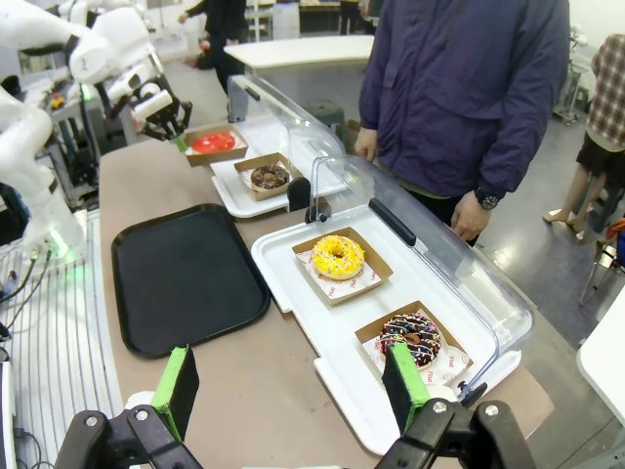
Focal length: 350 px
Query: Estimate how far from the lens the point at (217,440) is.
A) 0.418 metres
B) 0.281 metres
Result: A
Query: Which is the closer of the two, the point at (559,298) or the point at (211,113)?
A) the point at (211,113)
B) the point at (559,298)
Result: B
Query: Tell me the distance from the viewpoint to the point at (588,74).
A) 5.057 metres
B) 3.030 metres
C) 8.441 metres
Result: B
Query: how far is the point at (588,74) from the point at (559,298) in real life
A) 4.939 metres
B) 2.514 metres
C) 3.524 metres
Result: C
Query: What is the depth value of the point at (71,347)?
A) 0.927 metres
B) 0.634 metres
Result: B
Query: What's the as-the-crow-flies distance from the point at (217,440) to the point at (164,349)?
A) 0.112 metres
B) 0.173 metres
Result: B
